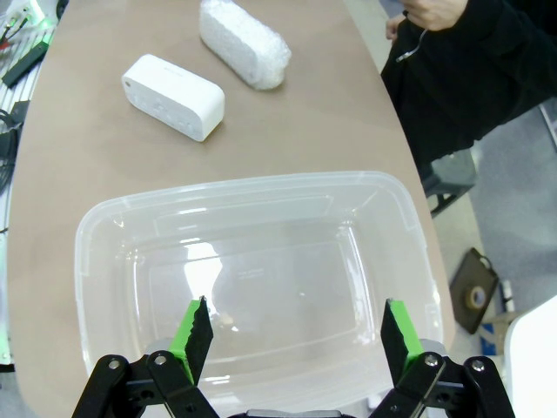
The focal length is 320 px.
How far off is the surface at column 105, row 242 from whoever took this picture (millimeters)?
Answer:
289
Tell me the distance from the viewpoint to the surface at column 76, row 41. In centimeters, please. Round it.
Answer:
43
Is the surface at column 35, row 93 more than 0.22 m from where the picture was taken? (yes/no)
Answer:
Yes.
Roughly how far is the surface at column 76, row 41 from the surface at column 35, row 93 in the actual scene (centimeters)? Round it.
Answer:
13
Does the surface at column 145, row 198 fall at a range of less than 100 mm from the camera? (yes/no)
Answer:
No.
